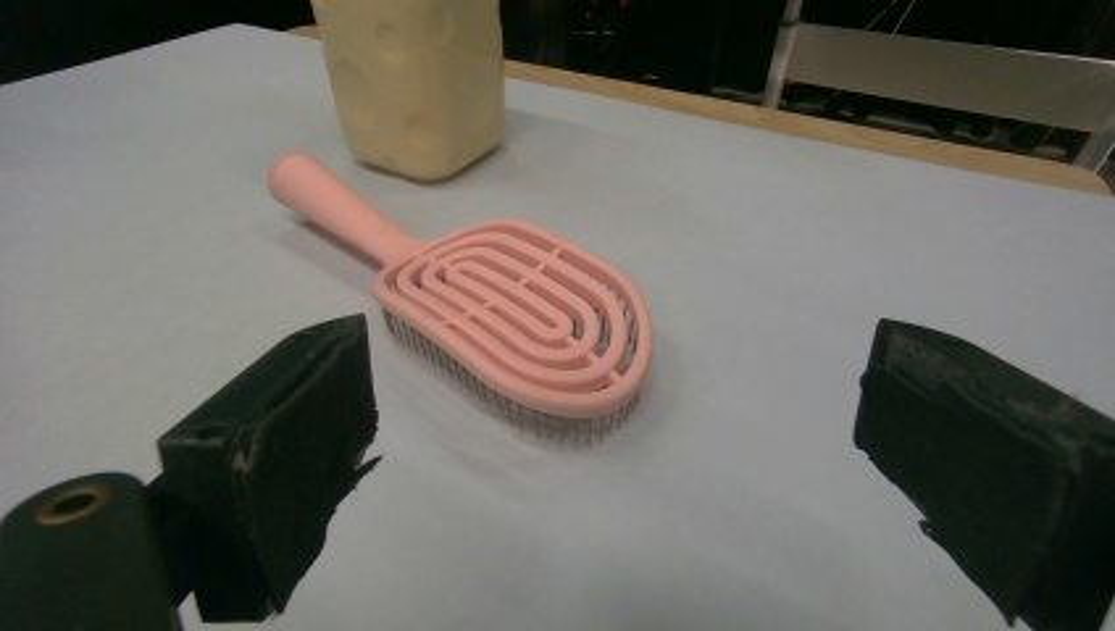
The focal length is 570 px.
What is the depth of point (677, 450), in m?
0.201
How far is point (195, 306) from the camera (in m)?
0.261
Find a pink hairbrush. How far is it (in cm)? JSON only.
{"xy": [508, 322], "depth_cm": 21.1}
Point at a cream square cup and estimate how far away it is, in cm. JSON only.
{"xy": [411, 82], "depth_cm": 30.0}
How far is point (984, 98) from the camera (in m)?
1.387
